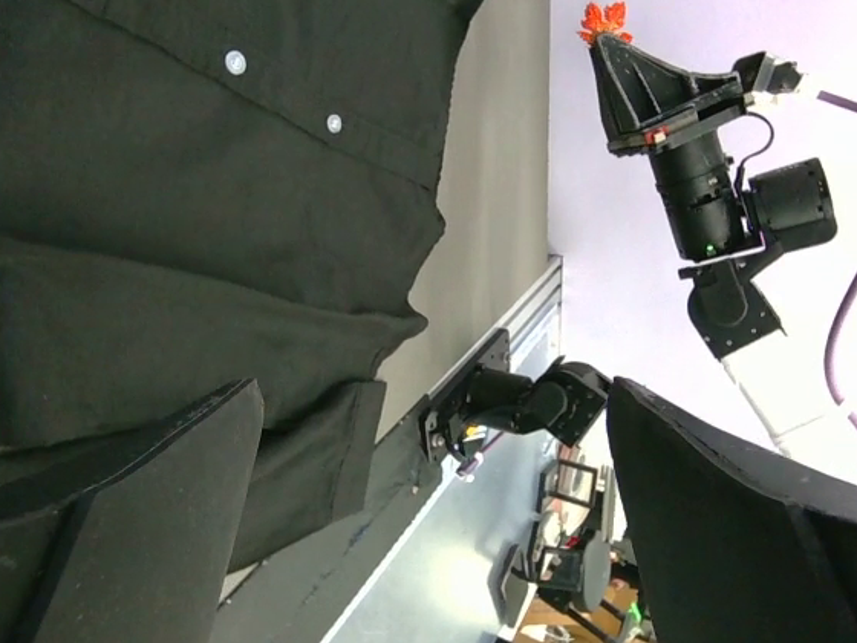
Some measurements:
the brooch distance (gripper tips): 436 millimetres
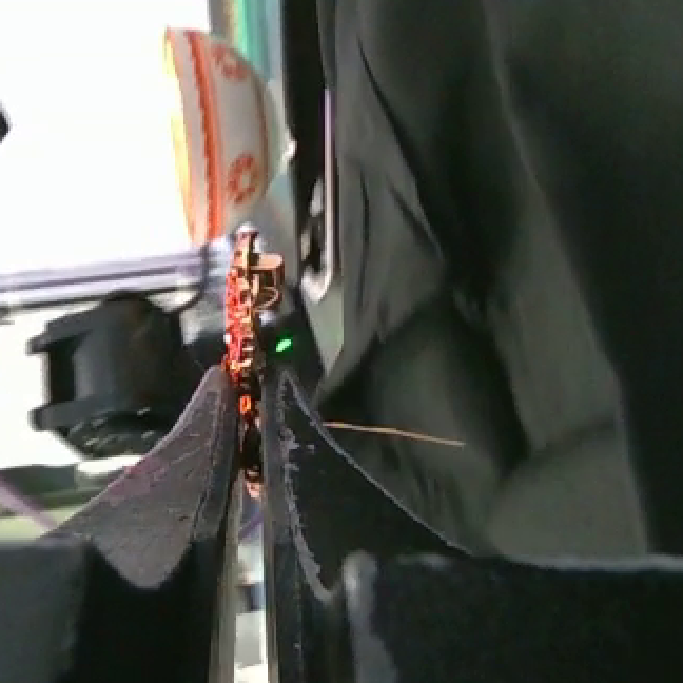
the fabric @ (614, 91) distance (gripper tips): 84 millimetres
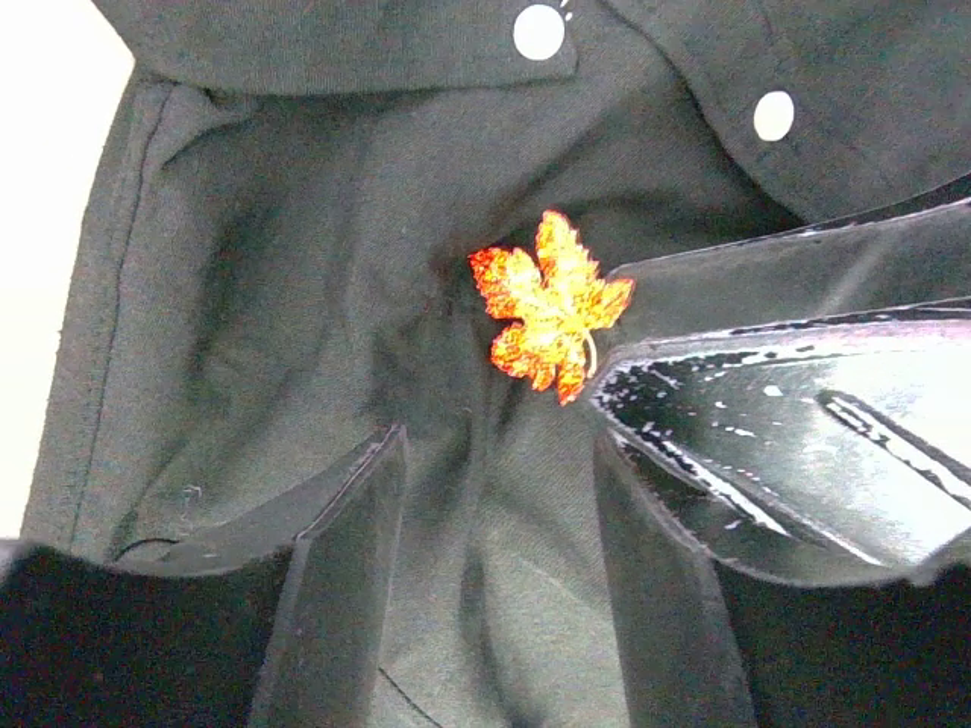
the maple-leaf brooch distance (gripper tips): 37 millimetres
